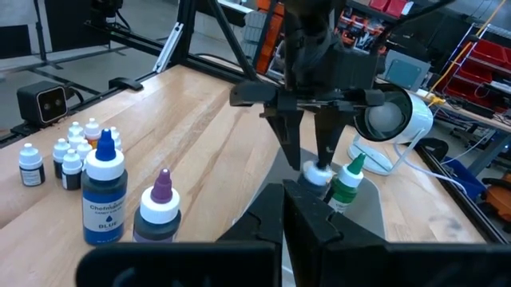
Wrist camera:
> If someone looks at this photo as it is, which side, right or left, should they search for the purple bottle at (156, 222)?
left
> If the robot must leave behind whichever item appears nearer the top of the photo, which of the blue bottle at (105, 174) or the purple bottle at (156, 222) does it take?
the purple bottle
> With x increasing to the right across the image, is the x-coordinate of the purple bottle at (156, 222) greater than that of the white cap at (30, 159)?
yes
